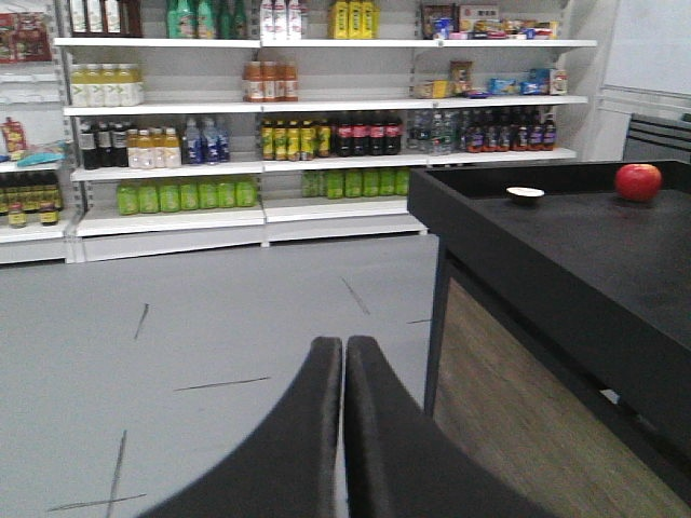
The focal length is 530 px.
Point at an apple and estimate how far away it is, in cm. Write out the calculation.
Pixel: (637, 180)
Edges: (638, 164), (638, 201)
Apparent span = 201 − 164 = 37 px
Actual span ≈ 8.4 cm
Distance = focal length × actual span ÷ apparent span = 530 × 8.4 ÷ 37 = 120.3 cm
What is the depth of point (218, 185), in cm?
282.4
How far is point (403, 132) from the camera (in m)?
3.13
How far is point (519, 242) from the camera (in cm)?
80.3
